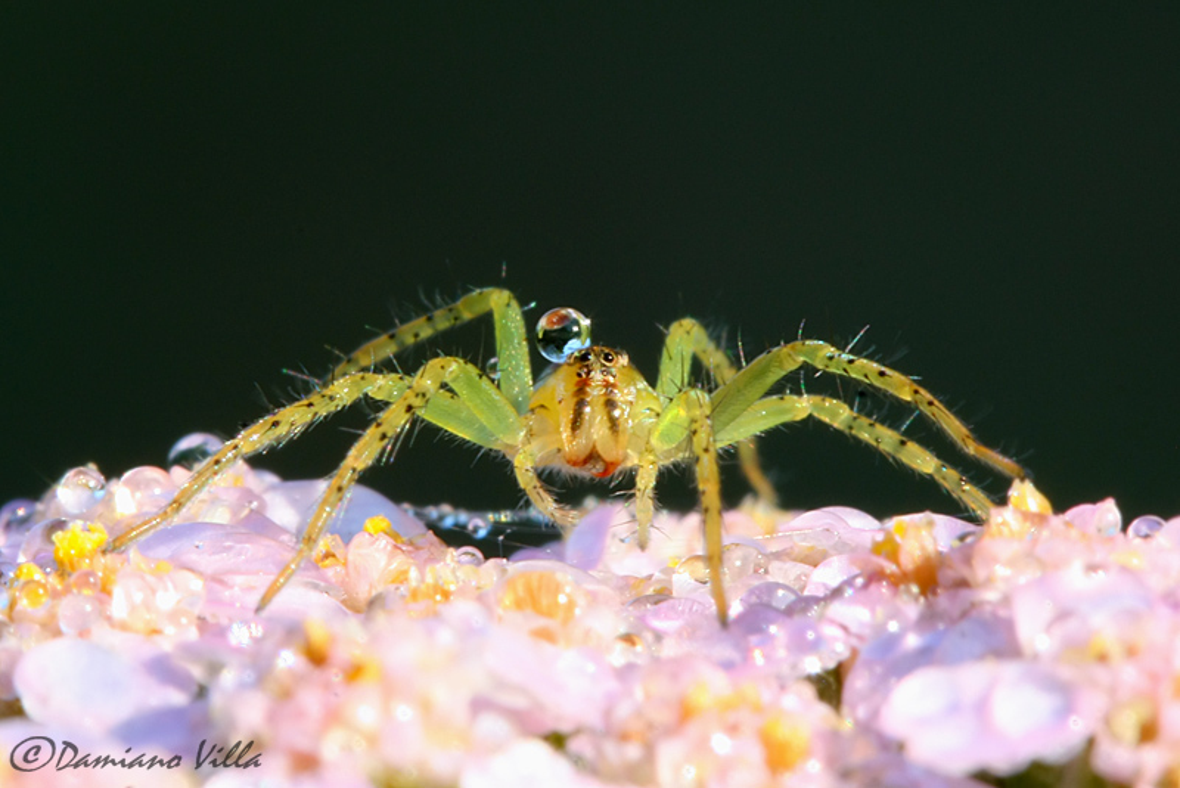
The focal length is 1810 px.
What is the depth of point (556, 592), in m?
0.024
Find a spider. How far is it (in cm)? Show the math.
Pixel: (589, 413)
Edges: (109, 546), (1017, 465)
Size in the image = √((1017 - 109)² + (546 - 465)²) = 912 px
Actual size ≈ 1.9 cm
Distance from the camera = focal length · actual size / size in the image = 1810 · 1.9 / 912 = 3.8 cm
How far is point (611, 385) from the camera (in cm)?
3.9
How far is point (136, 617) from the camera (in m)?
0.024
